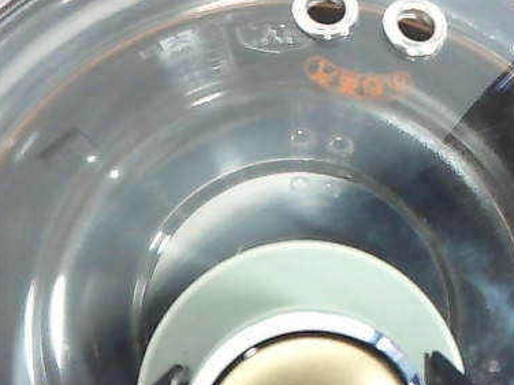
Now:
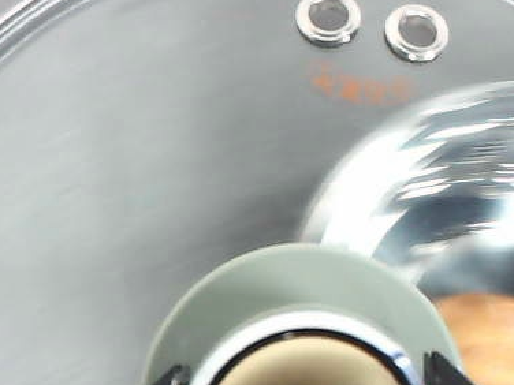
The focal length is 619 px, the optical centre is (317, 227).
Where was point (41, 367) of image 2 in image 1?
out of view
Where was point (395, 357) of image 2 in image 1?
moved
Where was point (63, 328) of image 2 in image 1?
out of view
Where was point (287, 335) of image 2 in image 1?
moved
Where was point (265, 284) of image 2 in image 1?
moved
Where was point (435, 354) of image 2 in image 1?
on the gripper
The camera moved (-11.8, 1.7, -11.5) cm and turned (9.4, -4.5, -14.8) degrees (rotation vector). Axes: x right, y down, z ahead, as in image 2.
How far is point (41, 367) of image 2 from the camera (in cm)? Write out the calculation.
Same point in image 1: out of view, so can't triangulate
Estimated depth ≈ 40.9 cm
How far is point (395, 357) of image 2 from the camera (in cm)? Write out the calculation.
Same point in image 1: it moved, so can't triangulate
Estimated depth ≈ 10.5 cm
